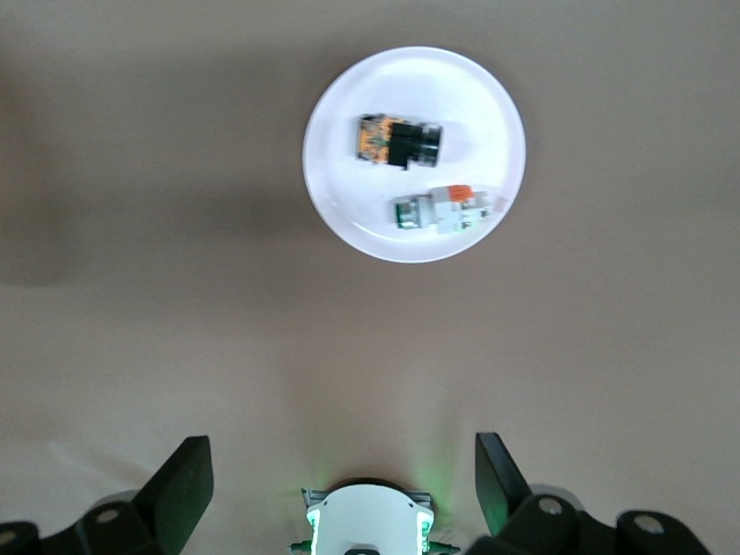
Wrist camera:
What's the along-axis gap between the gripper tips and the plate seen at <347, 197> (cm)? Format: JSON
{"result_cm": 26.2}

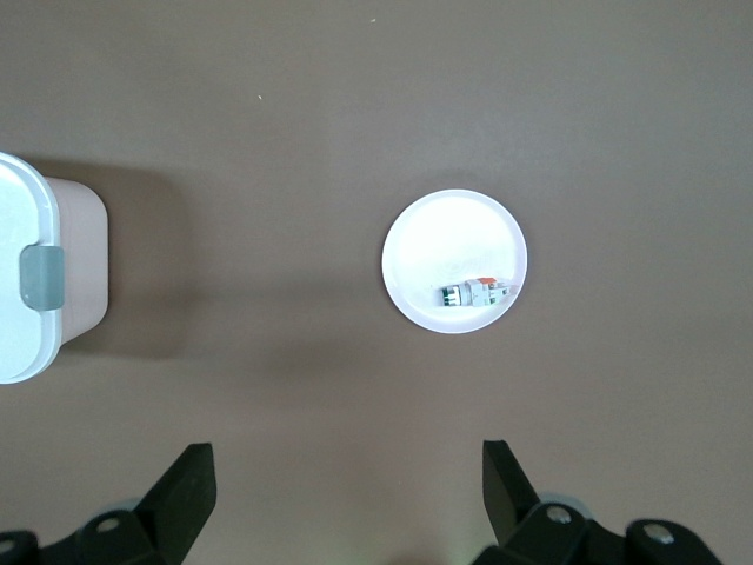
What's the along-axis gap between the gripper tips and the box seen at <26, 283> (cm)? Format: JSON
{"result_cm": 28.8}

